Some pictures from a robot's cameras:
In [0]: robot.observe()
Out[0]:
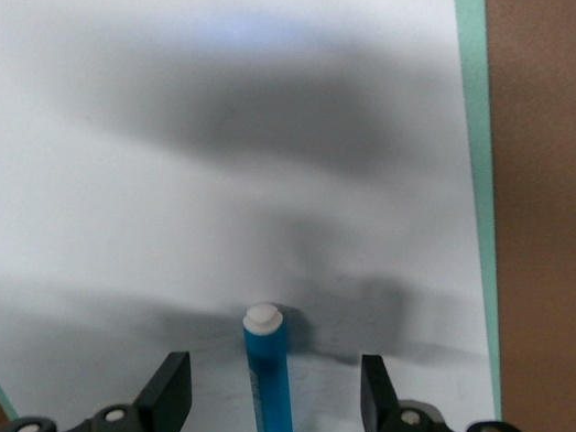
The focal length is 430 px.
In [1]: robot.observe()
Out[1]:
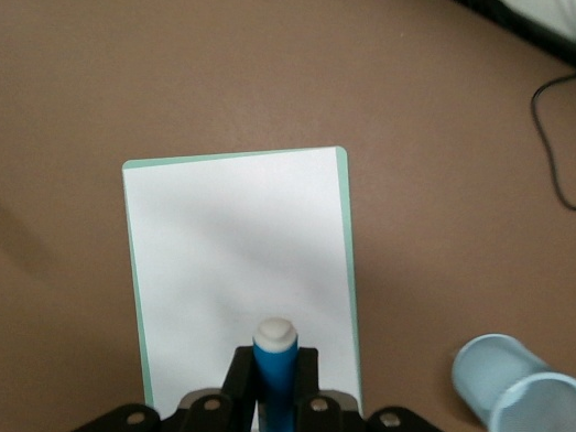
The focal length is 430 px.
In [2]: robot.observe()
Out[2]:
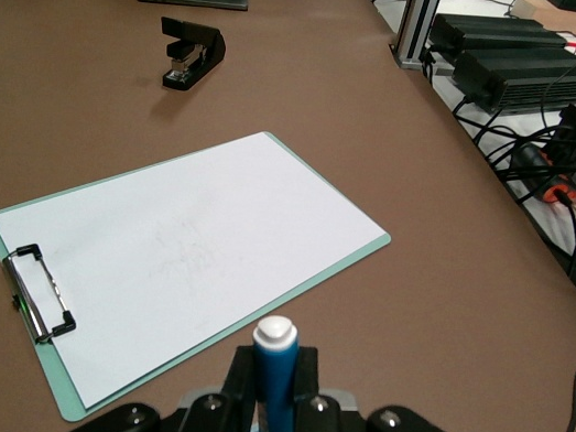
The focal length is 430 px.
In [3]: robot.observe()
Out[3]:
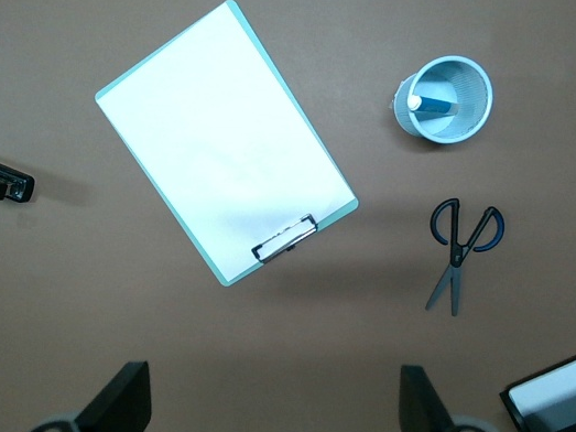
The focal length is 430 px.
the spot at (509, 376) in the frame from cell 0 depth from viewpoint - 7.0 inches.
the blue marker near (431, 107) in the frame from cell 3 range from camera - 18.1 inches.
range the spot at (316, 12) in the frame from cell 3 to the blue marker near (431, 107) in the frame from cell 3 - 7.7 inches.
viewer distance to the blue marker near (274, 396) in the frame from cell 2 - 5.7 inches.
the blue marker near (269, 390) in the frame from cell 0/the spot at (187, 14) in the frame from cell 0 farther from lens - The blue marker near (269, 390) in the frame from cell 0.
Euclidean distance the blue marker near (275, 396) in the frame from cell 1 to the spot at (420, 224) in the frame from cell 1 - 12.4 inches.
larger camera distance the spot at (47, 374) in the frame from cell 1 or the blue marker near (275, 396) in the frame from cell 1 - The spot at (47, 374) in the frame from cell 1.
